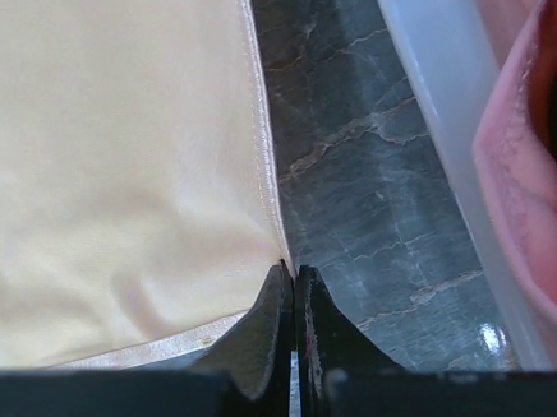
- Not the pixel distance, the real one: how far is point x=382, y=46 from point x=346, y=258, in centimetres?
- 8.2 cm
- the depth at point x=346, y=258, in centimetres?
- 19.9 cm
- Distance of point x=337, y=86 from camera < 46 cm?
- Yep
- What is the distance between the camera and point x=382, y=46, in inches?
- 7.0 in
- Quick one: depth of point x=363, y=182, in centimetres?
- 19.1 cm
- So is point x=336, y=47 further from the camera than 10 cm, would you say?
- Yep
